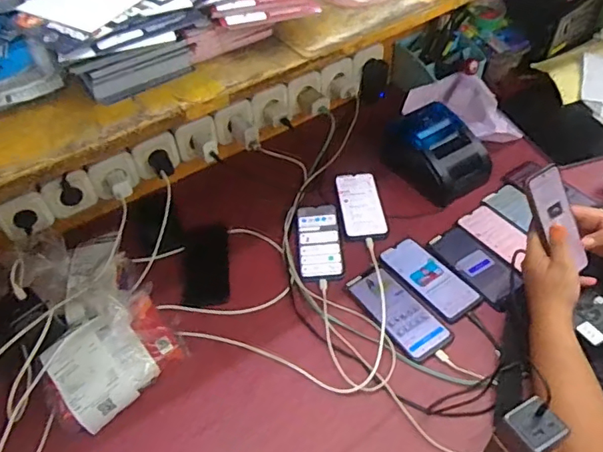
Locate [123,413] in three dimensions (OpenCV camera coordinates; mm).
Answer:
(-250, 264, 707)

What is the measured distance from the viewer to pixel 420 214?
0.948m

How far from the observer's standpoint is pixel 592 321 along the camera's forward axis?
0.732 meters

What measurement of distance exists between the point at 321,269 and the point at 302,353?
6.30 inches

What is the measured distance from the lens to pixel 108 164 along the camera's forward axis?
0.862m

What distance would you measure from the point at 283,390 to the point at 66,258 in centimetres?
41.3

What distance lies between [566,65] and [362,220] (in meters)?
0.651

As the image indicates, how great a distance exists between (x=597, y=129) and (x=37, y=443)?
3.870ft

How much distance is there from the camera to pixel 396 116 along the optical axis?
3.554 ft

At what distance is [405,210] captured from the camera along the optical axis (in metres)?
0.954

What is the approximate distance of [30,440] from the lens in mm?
674

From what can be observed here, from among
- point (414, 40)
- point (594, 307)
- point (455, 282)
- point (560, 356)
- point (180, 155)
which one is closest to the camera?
point (560, 356)

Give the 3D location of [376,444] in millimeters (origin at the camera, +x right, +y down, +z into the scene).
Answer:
(96, 285, 676)

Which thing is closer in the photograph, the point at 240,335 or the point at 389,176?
the point at 240,335

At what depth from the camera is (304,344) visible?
0.769 m

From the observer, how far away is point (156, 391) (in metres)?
0.722

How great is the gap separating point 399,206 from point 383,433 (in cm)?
42.1

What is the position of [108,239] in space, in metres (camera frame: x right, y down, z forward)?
(-0.320, 0.023, 0.829)

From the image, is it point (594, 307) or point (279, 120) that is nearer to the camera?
point (594, 307)

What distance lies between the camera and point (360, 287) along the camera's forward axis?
830mm

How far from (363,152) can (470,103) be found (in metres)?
0.279

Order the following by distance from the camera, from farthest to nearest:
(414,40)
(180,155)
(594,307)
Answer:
(414,40)
(180,155)
(594,307)

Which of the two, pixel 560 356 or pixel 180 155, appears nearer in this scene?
pixel 560 356
